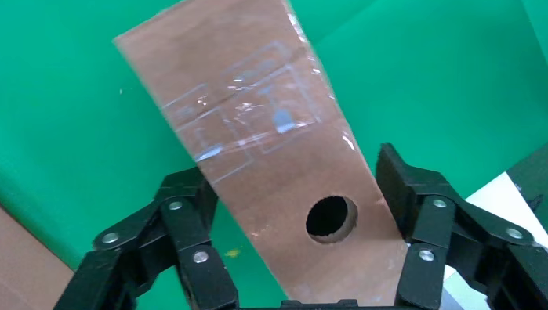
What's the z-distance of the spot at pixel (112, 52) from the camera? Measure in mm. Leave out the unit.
195

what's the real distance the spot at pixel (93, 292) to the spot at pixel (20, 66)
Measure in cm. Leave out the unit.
17.2

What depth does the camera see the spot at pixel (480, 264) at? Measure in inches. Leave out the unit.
4.4

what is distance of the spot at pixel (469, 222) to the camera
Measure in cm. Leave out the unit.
11.2

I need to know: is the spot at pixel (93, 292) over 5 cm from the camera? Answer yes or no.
yes

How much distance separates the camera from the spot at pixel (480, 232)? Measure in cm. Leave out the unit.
10.8

